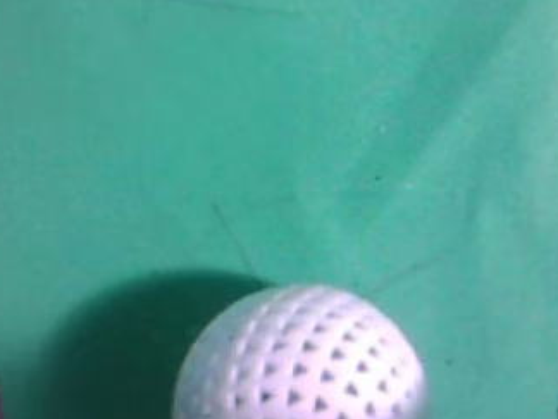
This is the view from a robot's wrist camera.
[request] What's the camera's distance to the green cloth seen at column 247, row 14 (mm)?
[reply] 152 mm
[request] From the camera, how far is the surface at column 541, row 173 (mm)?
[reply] 152 mm
